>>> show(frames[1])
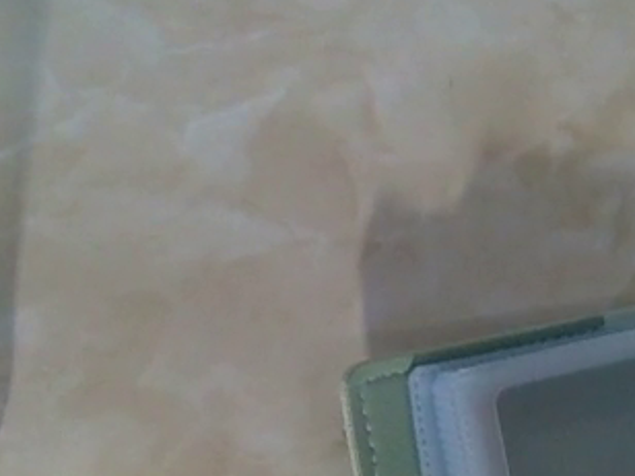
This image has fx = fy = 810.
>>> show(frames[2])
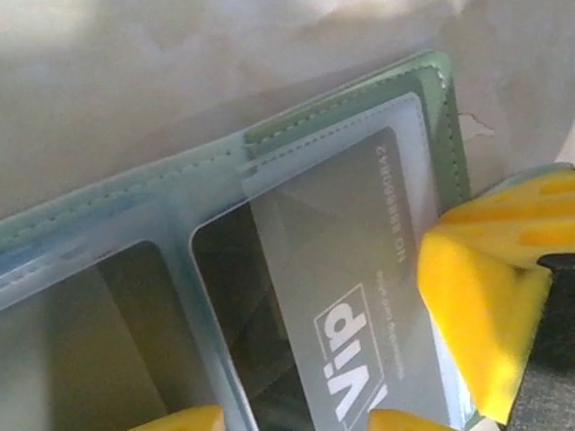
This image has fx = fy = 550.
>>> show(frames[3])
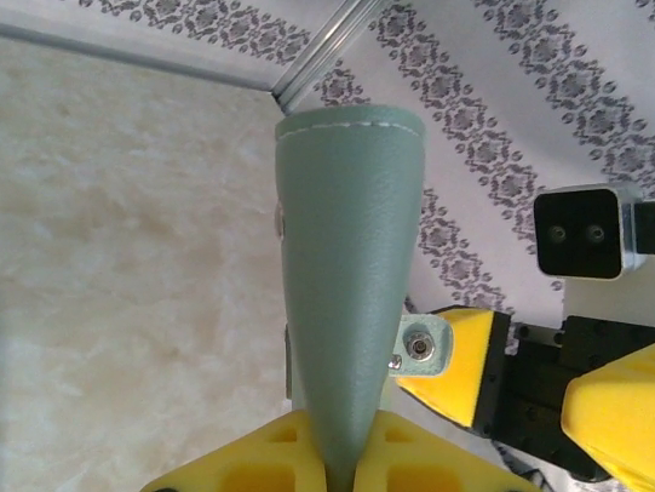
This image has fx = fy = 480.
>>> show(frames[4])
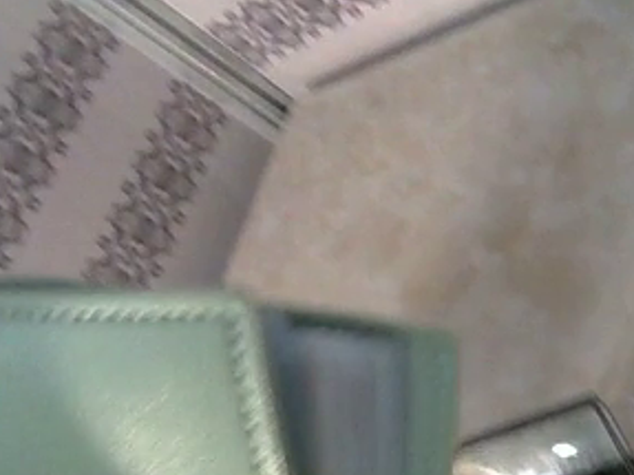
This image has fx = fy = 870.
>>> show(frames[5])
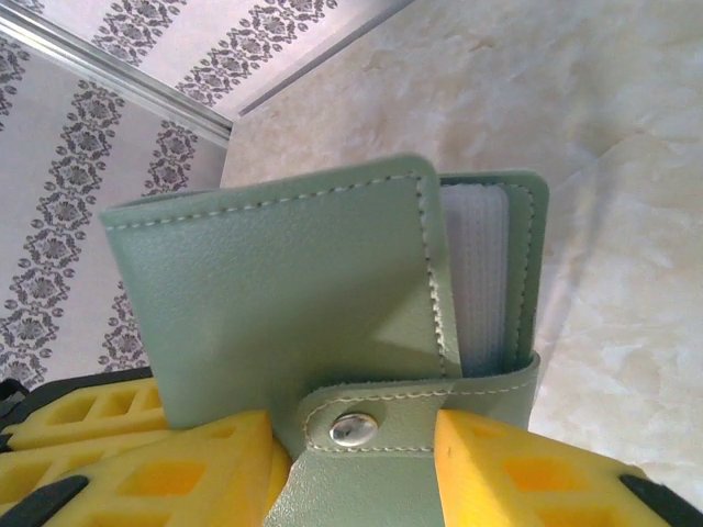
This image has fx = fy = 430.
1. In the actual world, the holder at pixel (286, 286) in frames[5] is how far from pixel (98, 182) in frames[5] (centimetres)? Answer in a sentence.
The actual distance between the holder at pixel (286, 286) in frames[5] and pixel (98, 182) in frames[5] is close to 74 cm.
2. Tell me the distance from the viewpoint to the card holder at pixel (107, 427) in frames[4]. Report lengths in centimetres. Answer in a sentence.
The z-distance from the camera to the card holder at pixel (107, 427) in frames[4] is 14 cm.
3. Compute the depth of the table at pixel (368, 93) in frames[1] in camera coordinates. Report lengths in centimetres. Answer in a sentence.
The scene depth at the table at pixel (368, 93) in frames[1] is 17 cm.
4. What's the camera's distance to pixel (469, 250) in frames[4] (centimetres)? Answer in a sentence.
From the lens, pixel (469, 250) in frames[4] is about 56 cm away.
